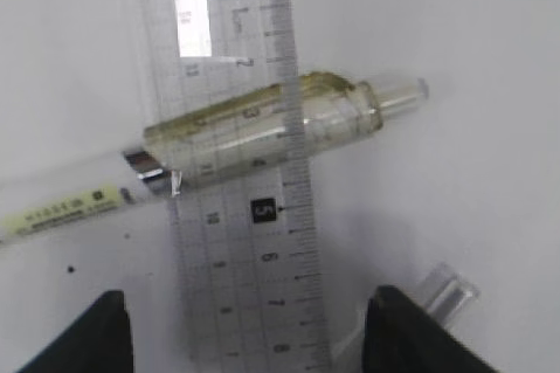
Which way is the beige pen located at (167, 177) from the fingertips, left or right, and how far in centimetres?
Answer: 1.6 to the left
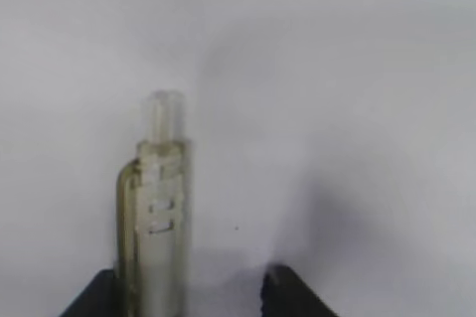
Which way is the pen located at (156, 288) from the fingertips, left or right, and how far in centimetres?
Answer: 0.8 to the left
